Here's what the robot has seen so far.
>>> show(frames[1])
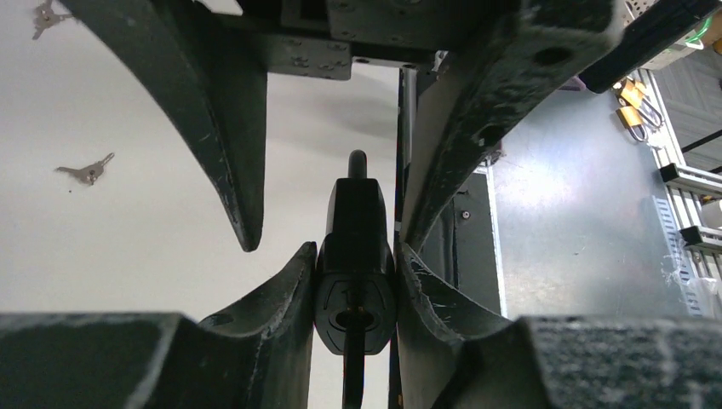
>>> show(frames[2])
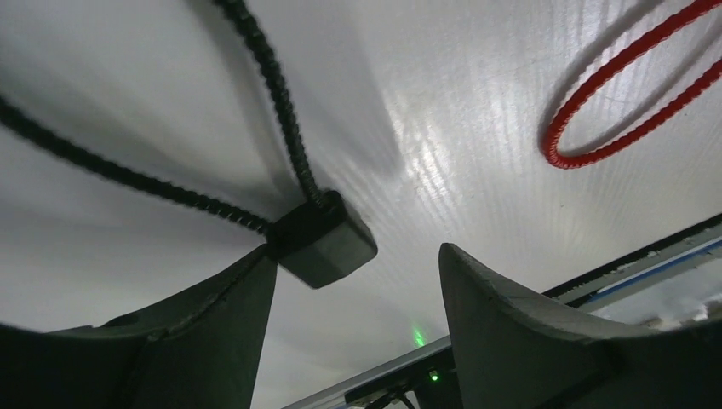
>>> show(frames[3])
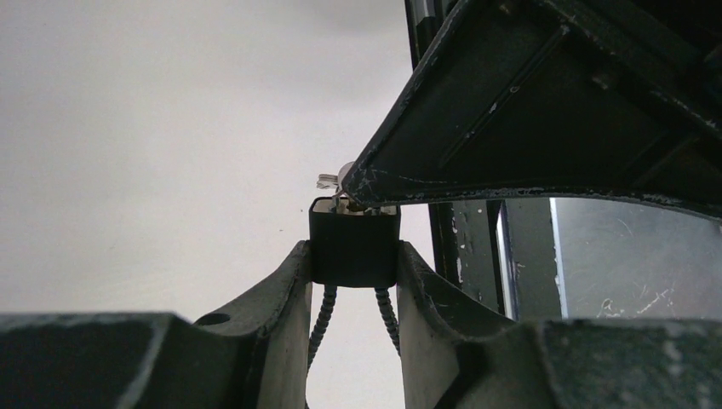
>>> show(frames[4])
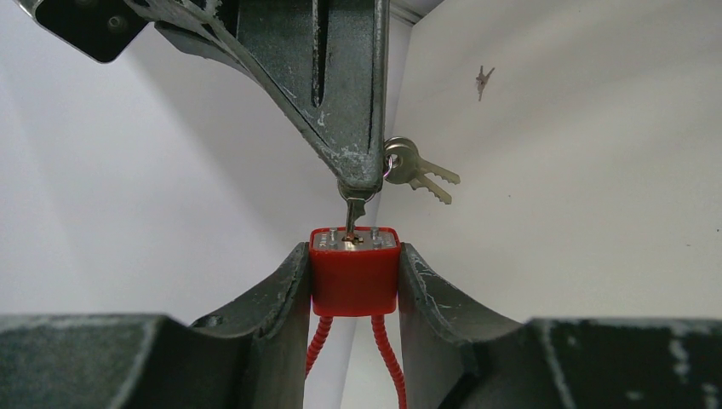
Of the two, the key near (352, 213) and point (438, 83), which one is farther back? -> Point (438, 83)
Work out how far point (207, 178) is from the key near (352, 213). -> 61.6 centimeters
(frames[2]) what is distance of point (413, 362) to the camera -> 37.5 centimeters
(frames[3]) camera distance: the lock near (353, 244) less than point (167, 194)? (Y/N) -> Y
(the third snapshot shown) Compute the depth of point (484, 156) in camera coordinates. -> 10.7 centimeters
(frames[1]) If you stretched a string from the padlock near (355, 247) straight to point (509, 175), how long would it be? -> 47.6 centimeters
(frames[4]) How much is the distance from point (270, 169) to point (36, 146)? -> 36.9 centimeters
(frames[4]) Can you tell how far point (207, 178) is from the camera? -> 67.9 centimeters
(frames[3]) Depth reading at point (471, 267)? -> 35.2 centimeters
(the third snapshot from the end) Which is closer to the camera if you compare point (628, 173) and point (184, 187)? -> Point (184, 187)
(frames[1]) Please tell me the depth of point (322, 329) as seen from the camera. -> 13.4 centimeters
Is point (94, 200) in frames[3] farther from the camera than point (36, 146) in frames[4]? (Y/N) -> N
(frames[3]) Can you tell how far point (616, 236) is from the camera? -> 41.9 centimeters
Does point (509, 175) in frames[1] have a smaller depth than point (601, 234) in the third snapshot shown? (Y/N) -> N
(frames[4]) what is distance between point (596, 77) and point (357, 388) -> 66.3 centimeters
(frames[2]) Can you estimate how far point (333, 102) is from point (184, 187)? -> 5.6 centimeters
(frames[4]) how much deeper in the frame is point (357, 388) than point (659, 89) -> 37.3 centimeters
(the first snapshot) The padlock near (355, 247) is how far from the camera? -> 11.8 centimeters
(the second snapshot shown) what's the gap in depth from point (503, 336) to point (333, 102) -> 3.0 centimeters
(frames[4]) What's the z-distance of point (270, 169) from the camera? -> 72.9 centimeters
